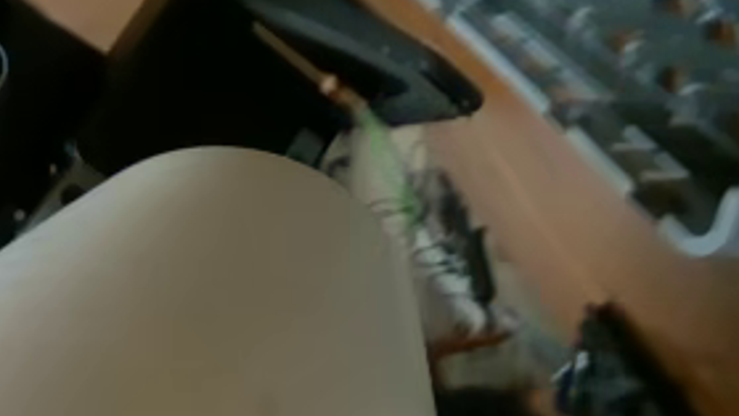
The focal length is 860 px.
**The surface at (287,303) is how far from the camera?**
9.2 cm.

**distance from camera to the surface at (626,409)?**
54.0 cm.

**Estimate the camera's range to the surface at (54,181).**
21.2 cm.

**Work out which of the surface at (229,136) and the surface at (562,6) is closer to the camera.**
The surface at (229,136).

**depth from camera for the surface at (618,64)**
54.0 cm.

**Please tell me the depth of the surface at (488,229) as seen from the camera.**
78.7 cm.

